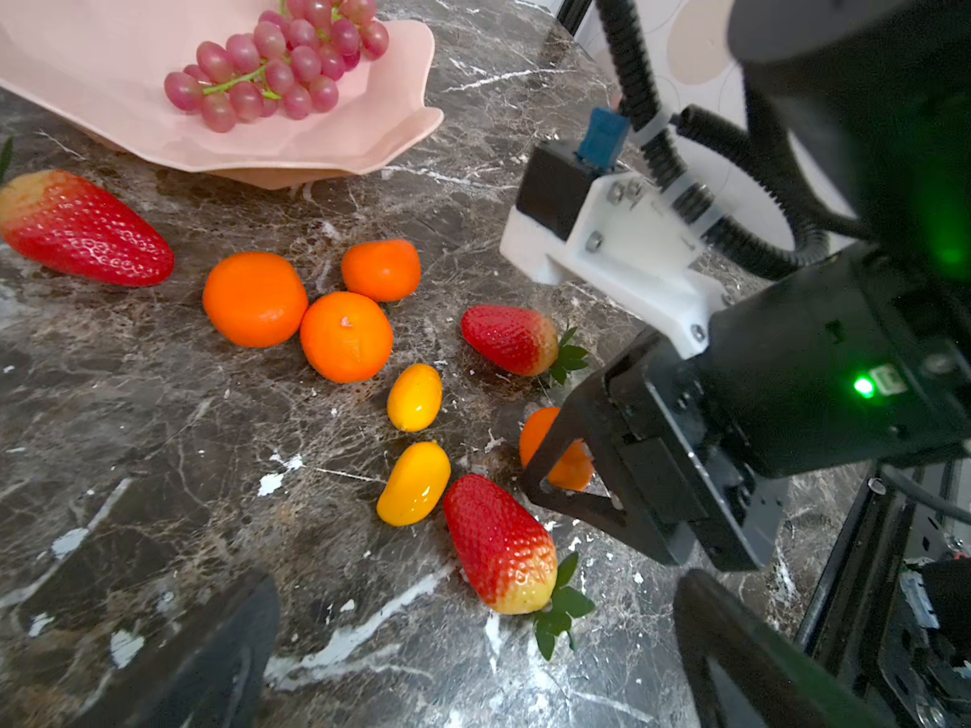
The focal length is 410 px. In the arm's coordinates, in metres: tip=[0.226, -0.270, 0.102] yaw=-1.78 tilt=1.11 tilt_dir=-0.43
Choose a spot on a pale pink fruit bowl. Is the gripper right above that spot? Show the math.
Pale pink fruit bowl: at (85, 68)
Going straight down, the gripper lands at: (377, 628)
Gap right in the picture ≈ -0.191 m
Gap up in the picture ≈ 0.236 m
Picture right, in the arm's axes = (cos(yaw), sin(yaw)) = (cos(-1.78), sin(-1.78)) = (-0.208, -0.978)
Picture up, in the arm's axes = (-sin(yaw), cos(yaw)) = (0.978, -0.208)
Move = gap right * picture right + gap up * picture up = -0.191 * (-0.208, -0.978) + 0.236 * (0.978, -0.208) = (0.271, 0.138) m
Target = tip + move = (0.226, -0.270) + (0.271, 0.138) = (0.497, -0.132) m
Distance to move = sqrt(0.271^2 + 0.138^2) = 0.304 m
Lined up (within 0.02 m)? 0.304 >= 0.02, so no
